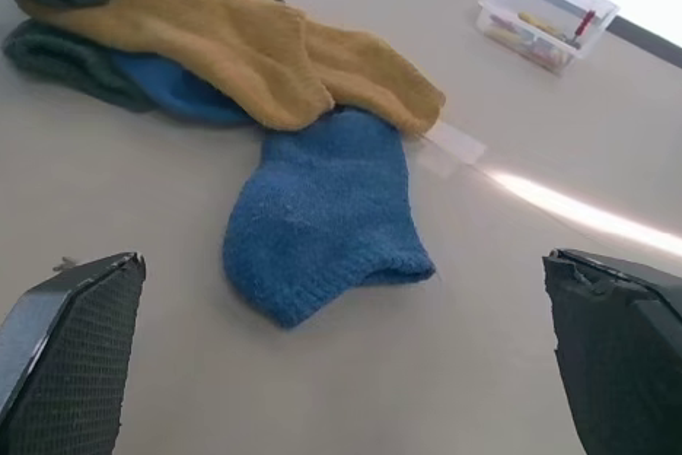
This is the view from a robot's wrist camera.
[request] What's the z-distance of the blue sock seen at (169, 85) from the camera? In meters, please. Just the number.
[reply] 0.283
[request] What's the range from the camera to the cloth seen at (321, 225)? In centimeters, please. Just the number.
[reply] 24.1
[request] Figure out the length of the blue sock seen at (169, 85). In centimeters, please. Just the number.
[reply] 6.7
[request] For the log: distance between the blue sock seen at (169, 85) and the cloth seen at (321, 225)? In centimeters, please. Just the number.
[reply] 10.8
